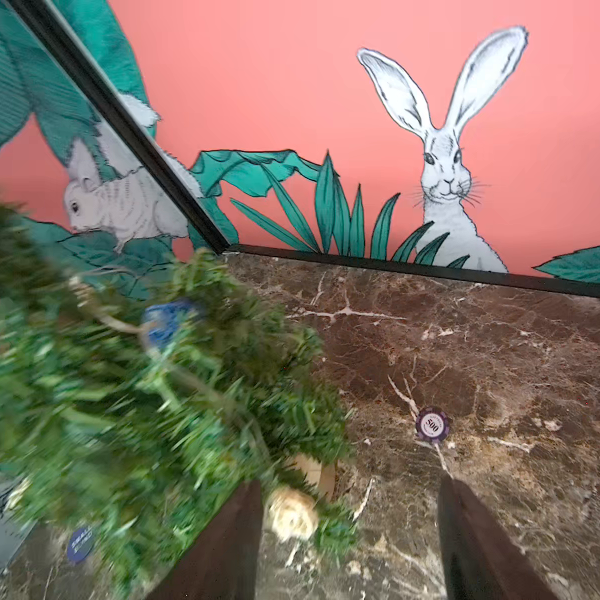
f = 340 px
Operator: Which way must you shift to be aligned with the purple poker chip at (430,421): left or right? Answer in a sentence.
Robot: Pretty sure it's right.
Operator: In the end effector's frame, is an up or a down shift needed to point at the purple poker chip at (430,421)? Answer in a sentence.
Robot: Go down.
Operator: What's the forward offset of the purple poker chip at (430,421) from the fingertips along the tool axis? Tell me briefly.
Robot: 24.7 cm or so.
